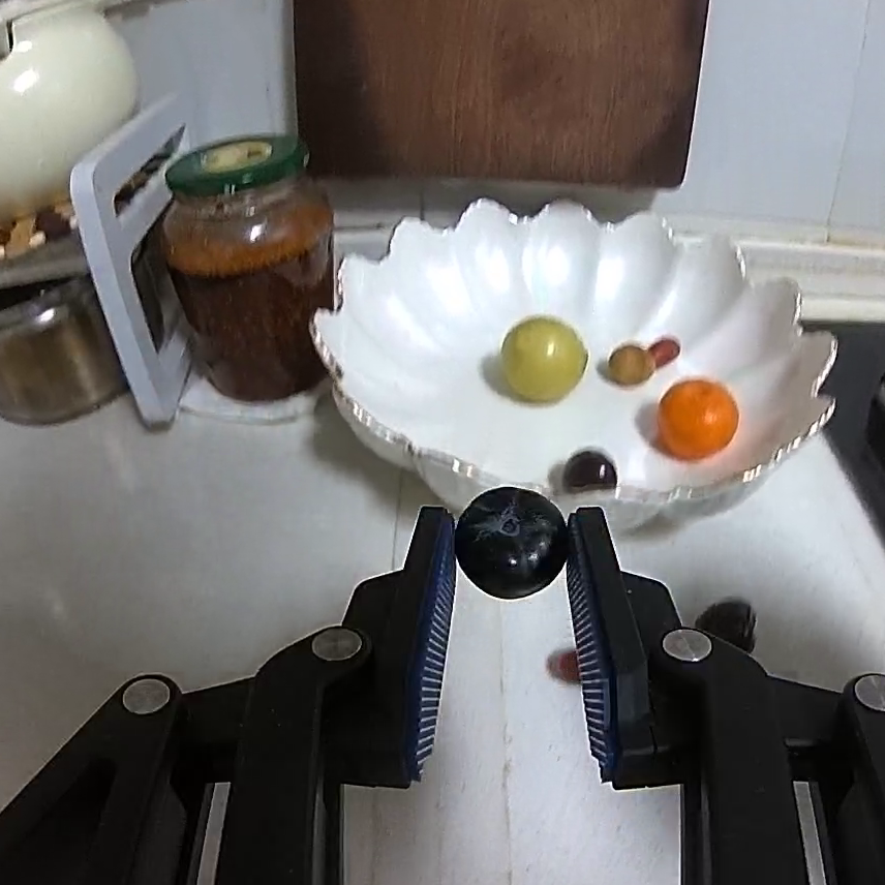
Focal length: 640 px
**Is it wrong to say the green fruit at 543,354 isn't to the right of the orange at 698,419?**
no

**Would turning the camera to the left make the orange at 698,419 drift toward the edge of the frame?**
yes

